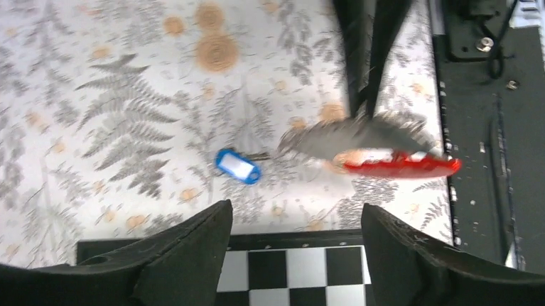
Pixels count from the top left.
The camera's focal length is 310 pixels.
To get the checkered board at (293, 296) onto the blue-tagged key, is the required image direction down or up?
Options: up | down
up

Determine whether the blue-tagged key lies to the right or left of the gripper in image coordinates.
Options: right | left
left

